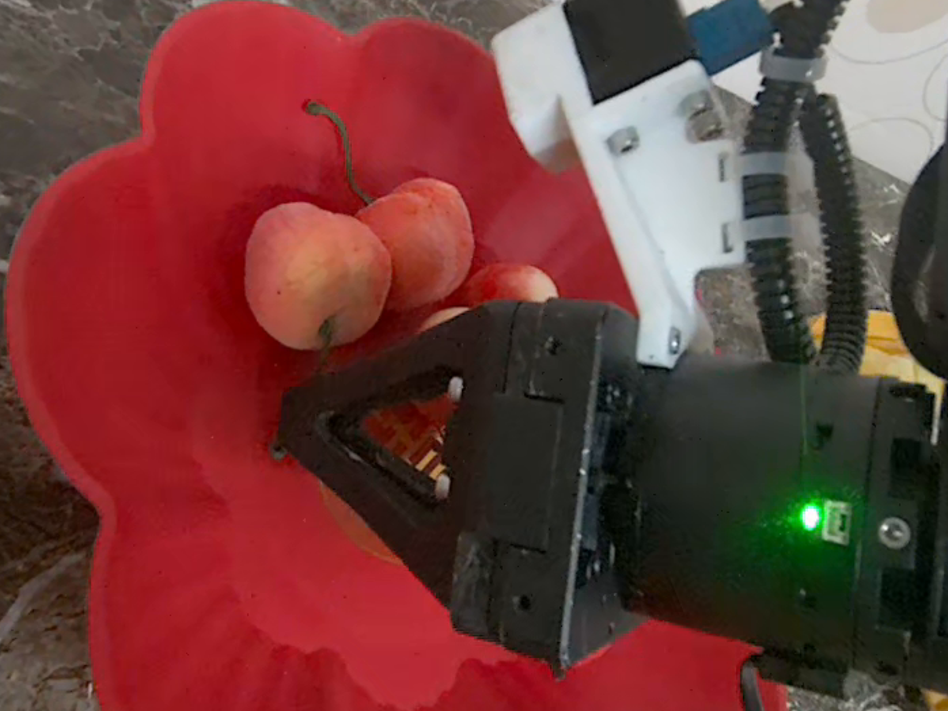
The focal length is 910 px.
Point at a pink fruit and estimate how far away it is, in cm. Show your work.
Position in the image: (314, 251)
Edge pixels: (246, 258), (384, 302)
Size in the image = √((384 - 246)² + (302 - 258)²) = 145 px
Actual size ≈ 4.1 cm
Distance from the camera = focal length × actual size / size in the image = 910 × 4.1 / 145 = 25.7 cm
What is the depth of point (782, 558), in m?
0.17
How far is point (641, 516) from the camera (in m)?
0.19
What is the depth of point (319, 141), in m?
0.29
